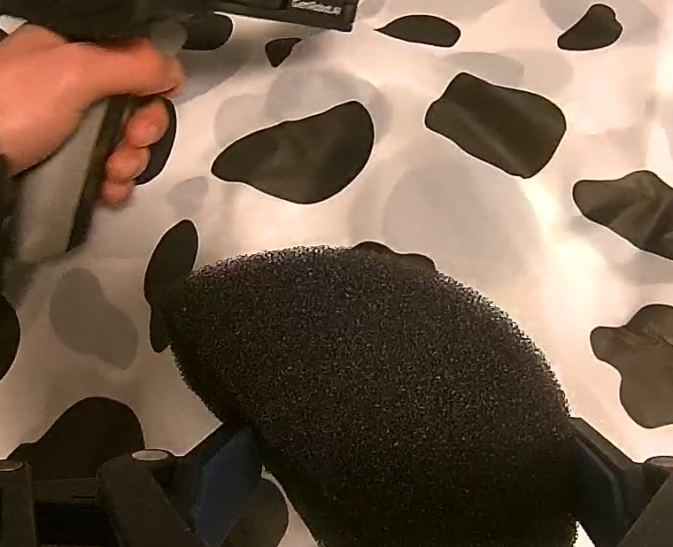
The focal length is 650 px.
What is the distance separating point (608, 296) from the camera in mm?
266

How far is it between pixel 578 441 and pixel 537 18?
32.0 centimetres

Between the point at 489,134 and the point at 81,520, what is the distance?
28.2cm

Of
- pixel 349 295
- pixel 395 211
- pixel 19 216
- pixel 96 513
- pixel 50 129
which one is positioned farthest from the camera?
pixel 395 211

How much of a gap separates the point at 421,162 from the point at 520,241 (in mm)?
65

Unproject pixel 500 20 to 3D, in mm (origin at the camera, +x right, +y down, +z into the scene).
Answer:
(96, -153, 372)

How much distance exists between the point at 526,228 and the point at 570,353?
65 millimetres

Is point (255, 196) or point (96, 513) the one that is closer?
point (96, 513)

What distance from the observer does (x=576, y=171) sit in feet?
1.007

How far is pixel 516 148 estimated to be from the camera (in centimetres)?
31.6

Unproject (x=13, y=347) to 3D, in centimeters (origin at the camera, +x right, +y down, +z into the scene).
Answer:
(-15.4, 3.5, 28.9)

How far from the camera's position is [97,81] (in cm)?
24.7

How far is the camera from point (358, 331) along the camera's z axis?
0.126 meters

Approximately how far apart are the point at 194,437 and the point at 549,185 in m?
0.197

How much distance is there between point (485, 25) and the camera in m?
0.374

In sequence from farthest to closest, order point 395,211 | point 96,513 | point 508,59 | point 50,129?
point 508,59 → point 395,211 → point 50,129 → point 96,513

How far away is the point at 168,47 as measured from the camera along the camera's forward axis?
0.907 feet

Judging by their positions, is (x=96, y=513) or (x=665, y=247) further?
(x=665, y=247)

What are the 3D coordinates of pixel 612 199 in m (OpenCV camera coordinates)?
(0.131, -0.036, 0.297)

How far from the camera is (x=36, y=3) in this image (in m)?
0.237

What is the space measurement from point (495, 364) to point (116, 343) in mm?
210

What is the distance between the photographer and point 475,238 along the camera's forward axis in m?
0.285

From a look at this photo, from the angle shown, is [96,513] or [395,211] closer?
[96,513]
